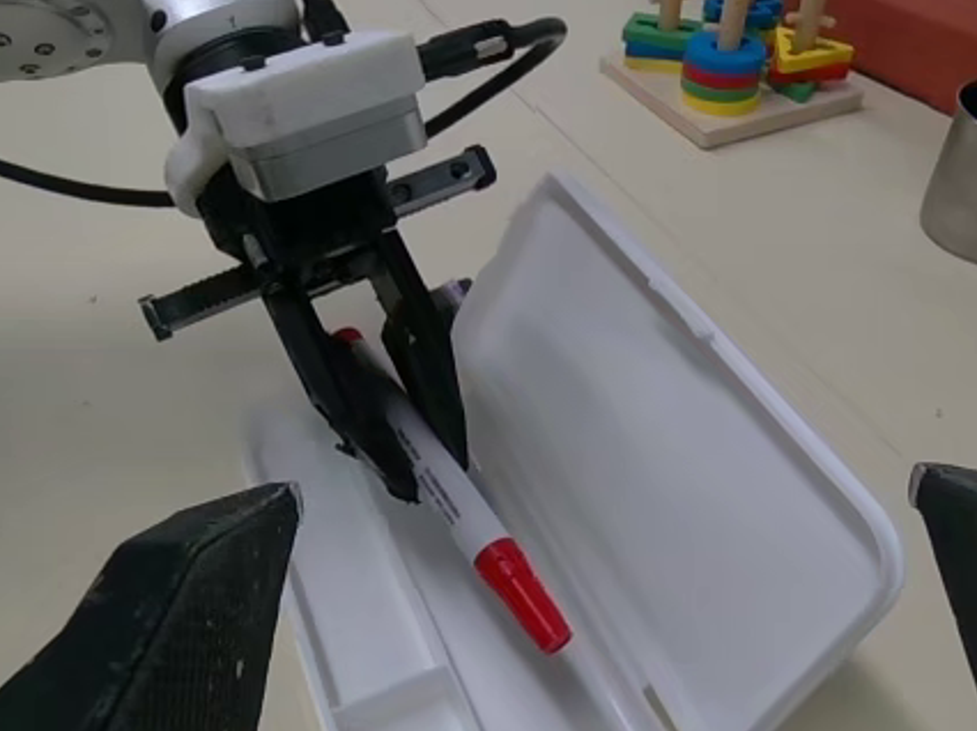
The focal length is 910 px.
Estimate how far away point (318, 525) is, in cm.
31.8
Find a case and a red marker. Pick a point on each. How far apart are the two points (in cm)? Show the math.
Case: pixel (716, 559), depth ≈ 25.8 cm
Red marker: pixel (447, 486), depth ≈ 27.7 cm
Gap in the image plane ≈ 8.1 cm
Depth gap = 27.7 - 25.8 = 1.9 cm
Total distance = sqrt(gap in the image plane^2 + depth gap^2) = sqrt(8.1^2 + 1.9^2) = 8.3 cm
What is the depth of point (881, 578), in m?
0.22
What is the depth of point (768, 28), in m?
0.58
